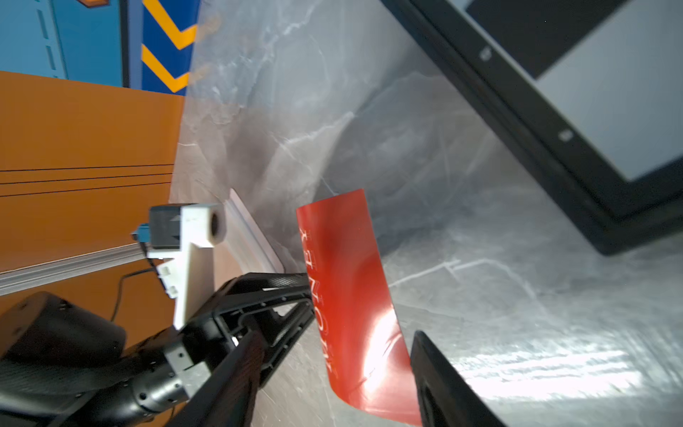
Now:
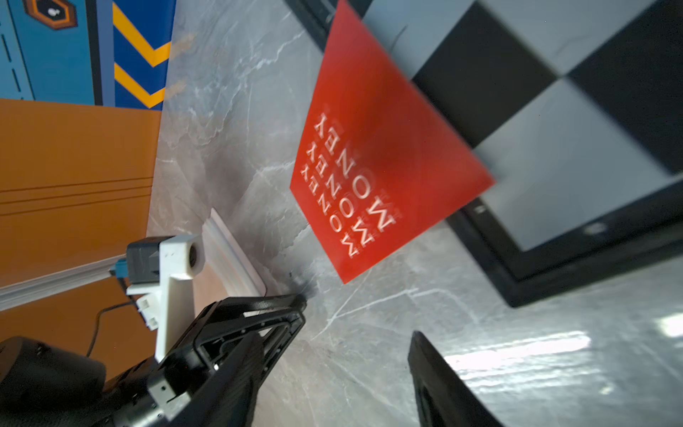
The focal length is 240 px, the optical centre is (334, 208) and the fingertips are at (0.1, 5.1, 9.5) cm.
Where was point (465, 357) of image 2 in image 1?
[515, 338]
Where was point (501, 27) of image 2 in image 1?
out of view
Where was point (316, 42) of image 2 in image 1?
out of view
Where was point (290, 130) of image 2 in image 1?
[318, 96]
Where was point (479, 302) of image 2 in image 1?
[538, 271]
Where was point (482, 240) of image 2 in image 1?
[568, 175]
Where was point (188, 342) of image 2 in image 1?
[207, 311]
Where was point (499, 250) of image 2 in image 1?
[593, 185]
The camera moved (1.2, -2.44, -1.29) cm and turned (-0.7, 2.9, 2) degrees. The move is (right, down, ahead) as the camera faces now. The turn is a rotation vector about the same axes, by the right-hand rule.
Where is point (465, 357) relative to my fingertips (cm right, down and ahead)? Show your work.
Match in image 1: (515, 338)
Lens distortion: small
Without the rotation = (515, 338) rotated by (0.7, -2.9, -2) degrees = (500, 324)
Shift in x = 500 - 465 = 35 px
Pixels from centre = 500 - 334 = 166 px
Depth = (focal length × move right - pixels from centre × move ahead) / shift = (240 × 1.2 - 166 × (-1.29)) / 35 = (288 - (-214.14)) / 35 = 502.14 / 35 = 14.3 cm
Right of the camera ≈ 7.8 cm
Down from the camera ≈ 8.3 cm
Offset = (right, down, depth) - fingertips = (7.8, 8.3, 14.3) - (0.1, 5.1, 9.5) = (7.7, 3.2, 4.8) cm
If I closed now, would that point be between the fingertips? no
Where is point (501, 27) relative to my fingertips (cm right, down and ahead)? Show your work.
Match in image 1: out of view, so can't triangulate
Depth ≈ 7.6 cm
Right of the camera ≈ 5.4 cm
Down from the camera ≈ -5.4 cm
Offset = (right, down, depth) - fingertips = (5.4, -5.4, 7.6) - (0.1, 5.1, 9.5) = (5.3, -10.5, -1.9) cm
If I closed now, would that point be between the fingertips? no
